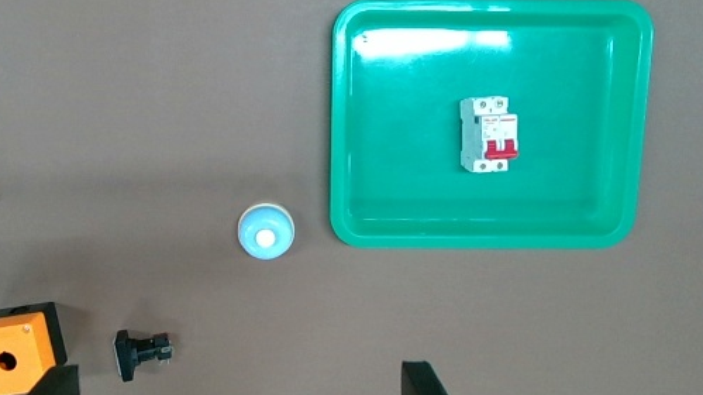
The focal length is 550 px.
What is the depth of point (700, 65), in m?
0.587
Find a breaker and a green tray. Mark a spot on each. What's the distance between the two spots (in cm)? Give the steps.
Breaker: at (488, 123), depth ~ 53.8 cm
Green tray: at (569, 59), depth ~ 58.9 cm
Gap in the image plane ~ 13.2 cm
Depth gap = 58.9 - 53.8 = 5.1 cm
Distance = sqrt(gap in the image plane**2 + depth gap**2) = sqrt(13.2**2 + 5.1**2) = 14.2 cm
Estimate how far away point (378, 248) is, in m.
0.624
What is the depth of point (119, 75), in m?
0.598
